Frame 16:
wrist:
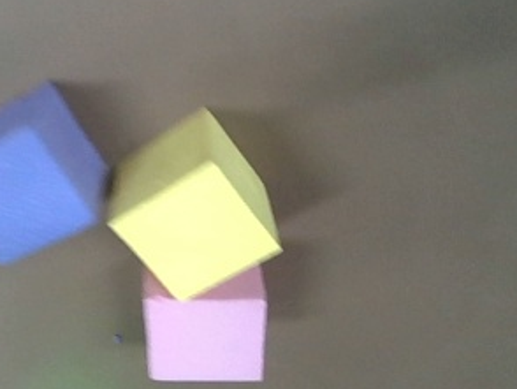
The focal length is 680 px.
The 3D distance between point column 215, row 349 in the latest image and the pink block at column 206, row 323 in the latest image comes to 2.0 cm.
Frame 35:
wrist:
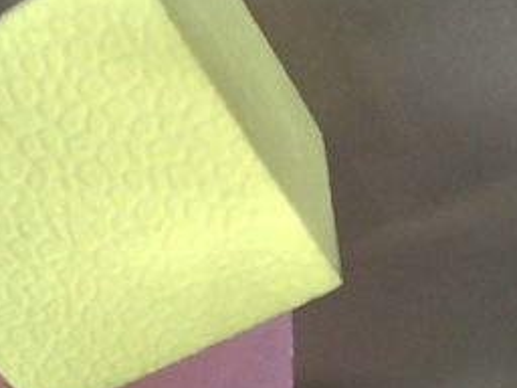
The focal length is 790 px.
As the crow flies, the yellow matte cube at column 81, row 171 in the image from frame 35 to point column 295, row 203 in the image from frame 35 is 3.1 cm.
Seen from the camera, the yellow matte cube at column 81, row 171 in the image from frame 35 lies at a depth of 11.3 cm.
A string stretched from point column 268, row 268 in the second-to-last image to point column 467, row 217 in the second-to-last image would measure 11.9 cm.
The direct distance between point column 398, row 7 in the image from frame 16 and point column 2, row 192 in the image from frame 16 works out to 21.4 cm.
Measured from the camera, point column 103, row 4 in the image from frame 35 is 10.3 cm away.
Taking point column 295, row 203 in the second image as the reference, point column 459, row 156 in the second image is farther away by 6.3 cm.
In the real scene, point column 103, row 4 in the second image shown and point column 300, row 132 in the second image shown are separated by 5.5 cm, point to point.
